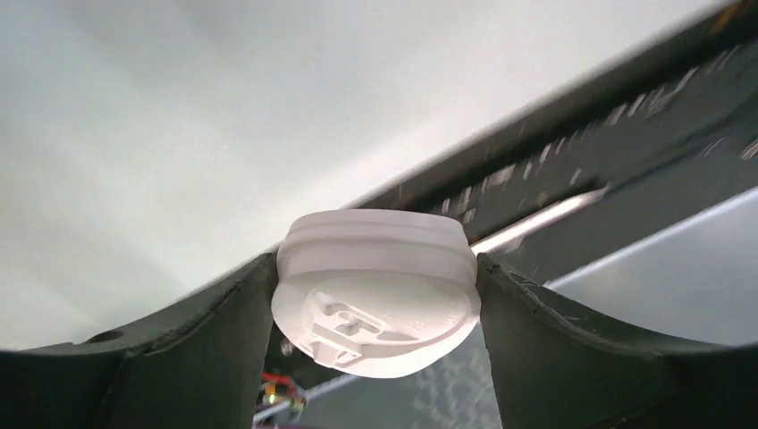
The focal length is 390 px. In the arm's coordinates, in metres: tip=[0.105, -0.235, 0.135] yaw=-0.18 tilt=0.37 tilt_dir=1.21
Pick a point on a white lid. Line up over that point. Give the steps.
White lid: at (374, 304)
Where the gripper would land: (377, 261)
Gap right in the picture: about -0.002 m
Gap up in the picture: about -0.003 m
Picture right, in the arm's axes = (cos(yaw), sin(yaw)) = (cos(-0.18), sin(-0.18)) = (0.984, -0.179)
Picture up, in the arm's axes = (-sin(yaw), cos(yaw)) = (0.179, 0.984)
Move = gap right * picture right + gap up * picture up = -0.002 * (0.984, -0.179) + (-0.003) * (0.179, 0.984) = (-0.003, -0.003) m
Goal = tip + move = (0.105, -0.235) + (-0.003, -0.003) = (0.102, -0.238) m
Length of the move = sqrt((-0.003)^2 + (-0.003)^2) = 0.004 m
Lined up before the move (within 0.02 m)? 0.004 < 0.02, so yes
